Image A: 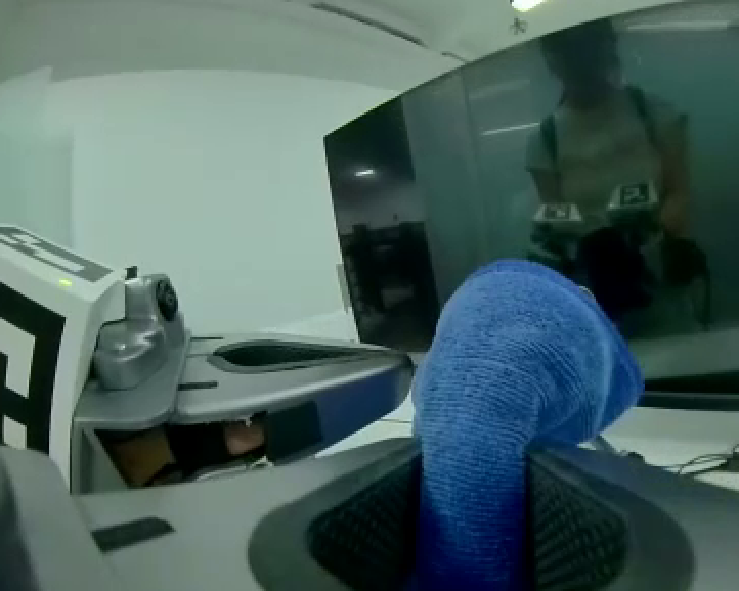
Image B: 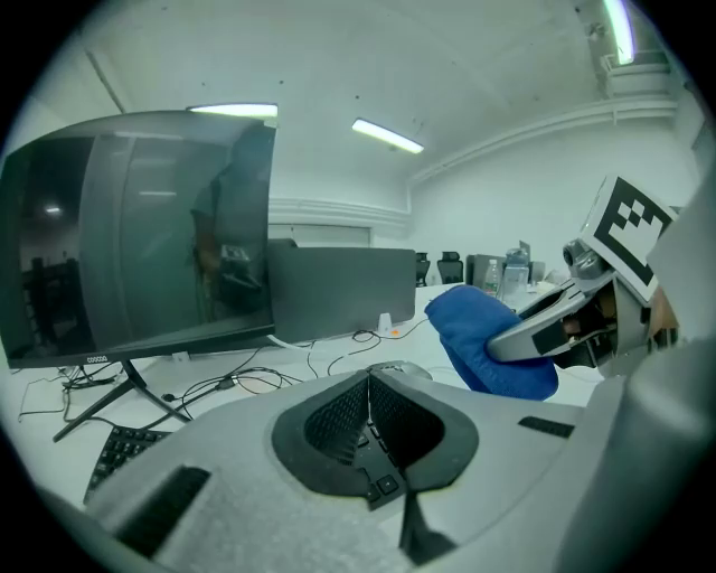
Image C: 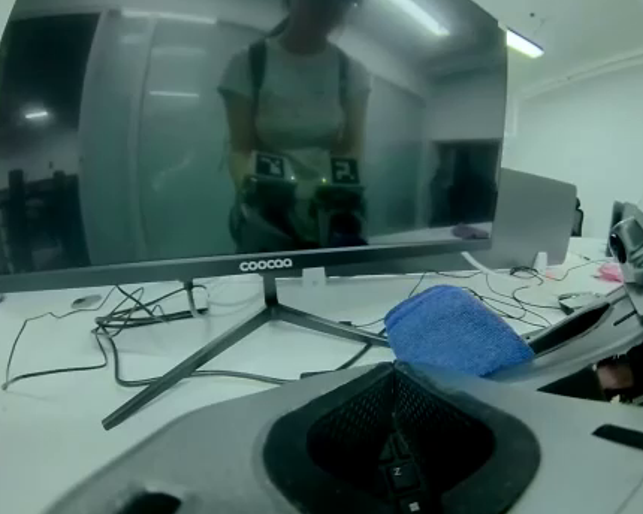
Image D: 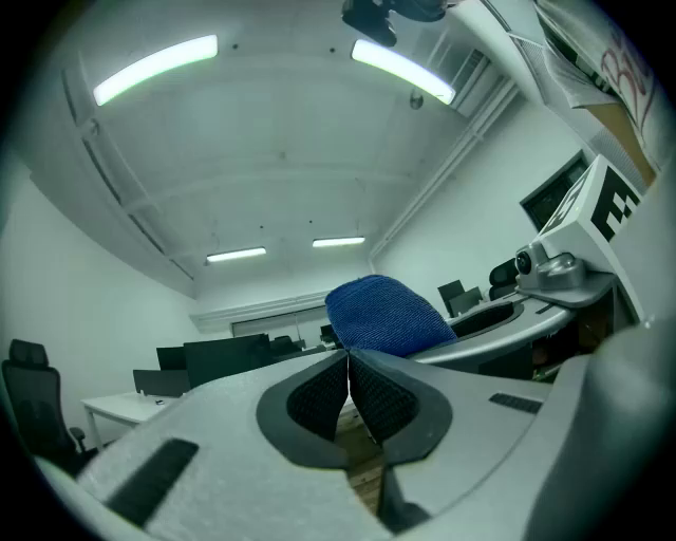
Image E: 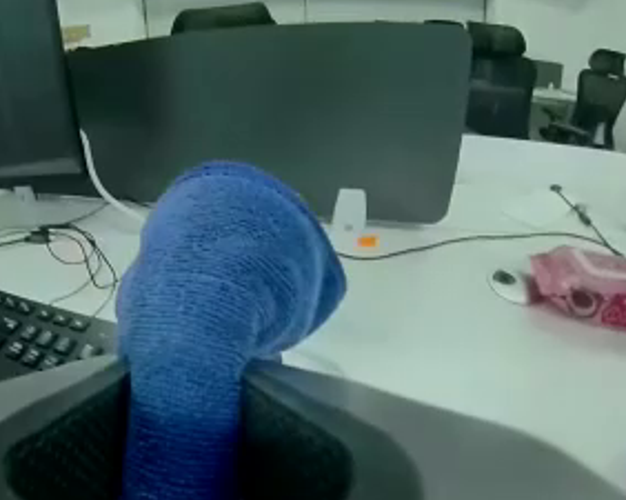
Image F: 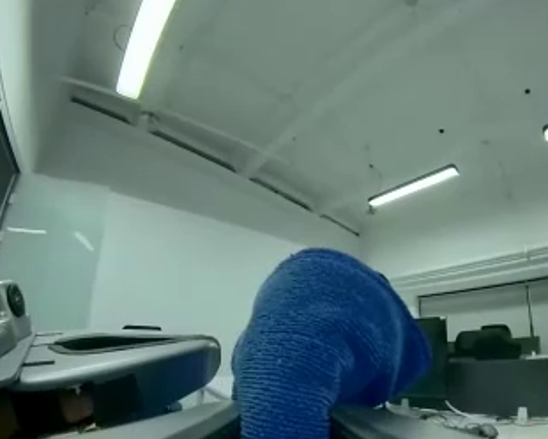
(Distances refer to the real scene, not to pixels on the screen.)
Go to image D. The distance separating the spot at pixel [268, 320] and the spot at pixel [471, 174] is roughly 556 centimetres.
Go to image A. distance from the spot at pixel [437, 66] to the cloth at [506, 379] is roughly 386 centimetres
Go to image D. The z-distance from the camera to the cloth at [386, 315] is 11 centimetres.
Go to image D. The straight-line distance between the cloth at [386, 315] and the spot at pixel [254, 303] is 432 centimetres.
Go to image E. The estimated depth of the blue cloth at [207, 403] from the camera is 9 centimetres.
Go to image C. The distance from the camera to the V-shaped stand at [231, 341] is 24 centimetres.
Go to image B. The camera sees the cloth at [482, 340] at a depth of 14 centimetres.
